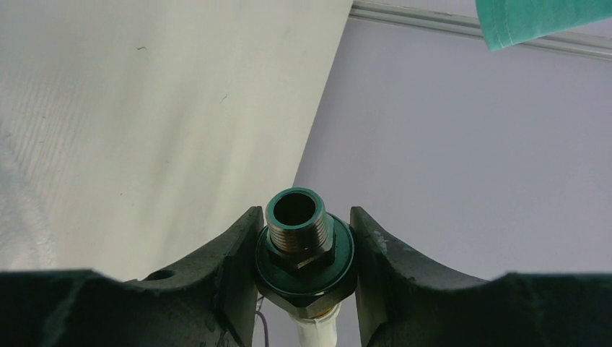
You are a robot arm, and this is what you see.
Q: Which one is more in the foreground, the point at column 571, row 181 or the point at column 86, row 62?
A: point at column 86, row 62
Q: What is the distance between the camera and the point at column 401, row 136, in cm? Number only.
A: 74.6
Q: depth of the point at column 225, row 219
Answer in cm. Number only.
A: 50.0
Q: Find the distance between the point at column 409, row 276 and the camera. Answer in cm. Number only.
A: 7.0
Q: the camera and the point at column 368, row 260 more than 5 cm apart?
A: yes
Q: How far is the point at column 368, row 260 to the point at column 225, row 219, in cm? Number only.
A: 43.1
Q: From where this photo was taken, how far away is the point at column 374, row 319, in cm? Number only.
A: 9.5
